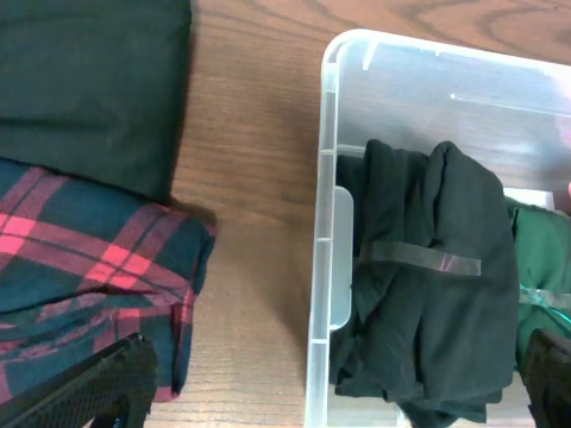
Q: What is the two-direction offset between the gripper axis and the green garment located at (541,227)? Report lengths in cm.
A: right 16.7 cm, down 7.2 cm
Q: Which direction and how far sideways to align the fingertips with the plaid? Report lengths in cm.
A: left 16.8 cm
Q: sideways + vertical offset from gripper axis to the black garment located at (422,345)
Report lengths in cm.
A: right 5.5 cm, down 10.1 cm
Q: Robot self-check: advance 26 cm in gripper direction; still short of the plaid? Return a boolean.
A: false
